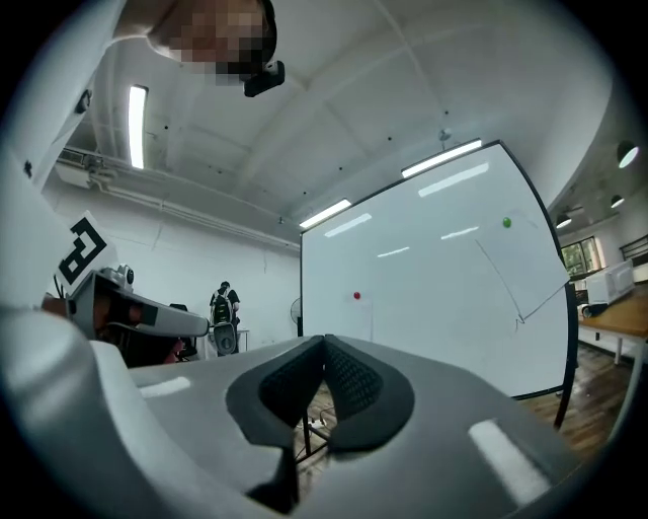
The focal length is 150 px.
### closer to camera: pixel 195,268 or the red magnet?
the red magnet

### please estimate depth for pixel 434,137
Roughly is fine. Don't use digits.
one hundred ninety-four centimetres

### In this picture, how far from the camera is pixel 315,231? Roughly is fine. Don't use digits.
ninety-three centimetres

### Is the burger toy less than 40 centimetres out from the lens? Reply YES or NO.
can't see any burger toy

